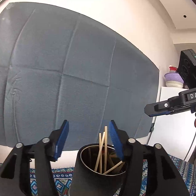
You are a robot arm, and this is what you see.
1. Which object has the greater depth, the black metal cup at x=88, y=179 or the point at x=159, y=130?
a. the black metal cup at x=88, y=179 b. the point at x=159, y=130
b. the point at x=159, y=130
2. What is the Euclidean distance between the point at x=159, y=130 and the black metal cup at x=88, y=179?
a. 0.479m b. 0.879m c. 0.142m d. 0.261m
b. 0.879m
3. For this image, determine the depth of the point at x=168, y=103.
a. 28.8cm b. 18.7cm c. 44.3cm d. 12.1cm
d. 12.1cm
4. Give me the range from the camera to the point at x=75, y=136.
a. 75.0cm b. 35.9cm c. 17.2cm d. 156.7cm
b. 35.9cm
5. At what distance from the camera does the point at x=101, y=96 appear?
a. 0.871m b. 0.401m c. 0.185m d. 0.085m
b. 0.401m
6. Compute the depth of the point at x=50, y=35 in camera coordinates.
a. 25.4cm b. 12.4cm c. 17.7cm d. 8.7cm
a. 25.4cm
